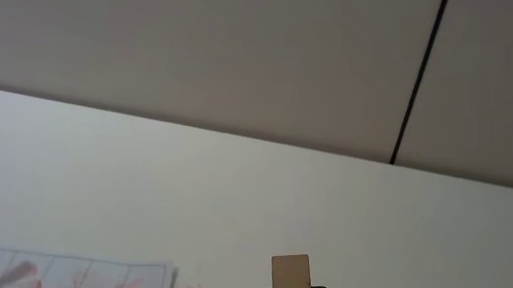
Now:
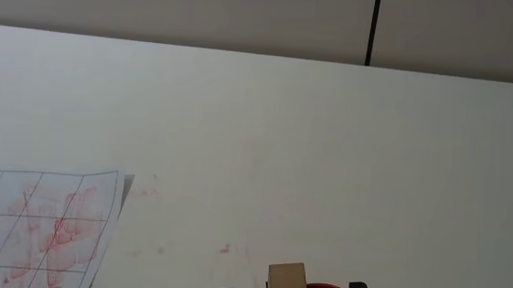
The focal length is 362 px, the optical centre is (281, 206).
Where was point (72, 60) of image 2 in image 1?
[118, 143]
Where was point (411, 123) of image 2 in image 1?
[436, 227]
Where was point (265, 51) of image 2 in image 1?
[298, 144]
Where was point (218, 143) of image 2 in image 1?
[257, 237]
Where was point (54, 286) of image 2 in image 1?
out of view
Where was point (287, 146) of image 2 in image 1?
[322, 245]
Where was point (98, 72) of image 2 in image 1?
[142, 156]
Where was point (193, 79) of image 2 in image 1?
[232, 169]
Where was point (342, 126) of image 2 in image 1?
[372, 227]
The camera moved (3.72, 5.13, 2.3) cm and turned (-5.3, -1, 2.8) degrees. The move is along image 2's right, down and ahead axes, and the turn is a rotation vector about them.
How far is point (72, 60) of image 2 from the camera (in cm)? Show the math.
In image 1: (118, 143)
Lens distortion: small
With the camera's turn undone = (118, 143) rotated by (5.3, 1, -2.8) degrees = (119, 117)
Shift in y = 117 - 60 = 57 px
Pixels from centre = 117 - 206 = -89 px
Depth = (focal length * move down - pixels from centre * move ahead) / shift = (362 * 5.13 - (-89) * 2.3) / 57 = (1857.06 - (-204.7)) / 57 = 2061.76 / 57 = 36.2 cm
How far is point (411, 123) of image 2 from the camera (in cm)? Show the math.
In image 1: (436, 227)
Lens distortion: small
With the camera's turn undone = (436, 227) rotated by (5.3, 1, -2.8) degrees = (444, 186)
Shift in y = 186 - 123 = 63 px
Pixels from centre = 186 - 206 = -20 px
Depth = (focal length * move down - pixels from centre * move ahead) / shift = (362 * 5.13 - (-20) * 2.3) / 63 = (1857.06 - (-46)) / 63 = 1903.06 / 63 = 30.2 cm
